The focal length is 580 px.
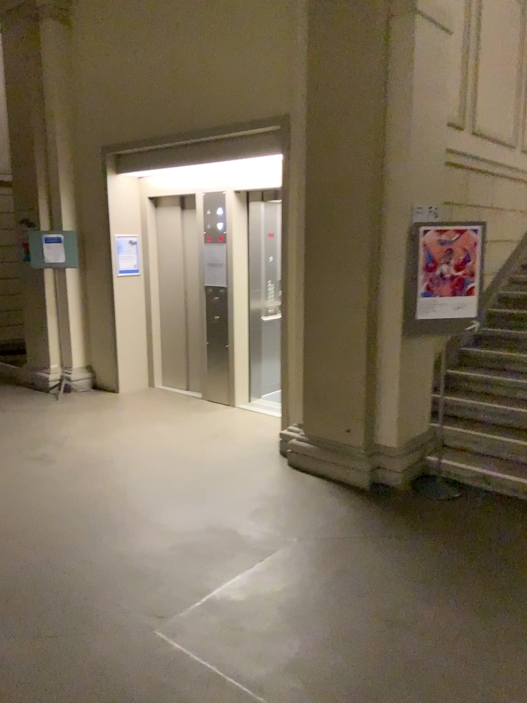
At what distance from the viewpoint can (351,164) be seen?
3854 millimetres

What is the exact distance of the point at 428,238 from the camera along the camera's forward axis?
147 inches

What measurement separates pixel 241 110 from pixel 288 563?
3.62 meters

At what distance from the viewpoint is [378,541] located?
3.32m

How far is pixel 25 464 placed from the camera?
4.43m

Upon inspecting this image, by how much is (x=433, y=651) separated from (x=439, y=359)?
8.06 ft

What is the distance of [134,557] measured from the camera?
3.15 m

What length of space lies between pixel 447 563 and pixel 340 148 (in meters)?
2.64

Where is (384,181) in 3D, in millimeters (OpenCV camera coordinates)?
(794, -1058, 3789)

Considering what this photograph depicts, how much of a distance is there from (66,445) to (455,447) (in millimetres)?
3128

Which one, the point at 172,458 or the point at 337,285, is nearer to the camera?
the point at 337,285

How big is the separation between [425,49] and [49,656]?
400 cm

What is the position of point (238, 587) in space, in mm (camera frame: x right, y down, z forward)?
(-117, 1209, 2887)

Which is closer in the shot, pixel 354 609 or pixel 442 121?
pixel 354 609

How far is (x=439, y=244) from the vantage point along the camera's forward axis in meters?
3.75

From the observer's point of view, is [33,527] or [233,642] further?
[33,527]

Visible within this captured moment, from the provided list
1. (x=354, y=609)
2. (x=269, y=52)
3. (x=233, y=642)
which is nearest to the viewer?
(x=233, y=642)

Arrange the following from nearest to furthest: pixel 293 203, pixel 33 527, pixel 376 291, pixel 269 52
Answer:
pixel 33 527
pixel 376 291
pixel 293 203
pixel 269 52

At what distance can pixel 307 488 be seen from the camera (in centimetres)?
404

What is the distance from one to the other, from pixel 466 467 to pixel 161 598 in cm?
237

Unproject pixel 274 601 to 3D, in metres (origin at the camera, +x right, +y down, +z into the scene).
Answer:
(0.06, 1.23, 2.78)

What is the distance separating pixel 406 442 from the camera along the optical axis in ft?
13.9

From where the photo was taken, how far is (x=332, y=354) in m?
4.17
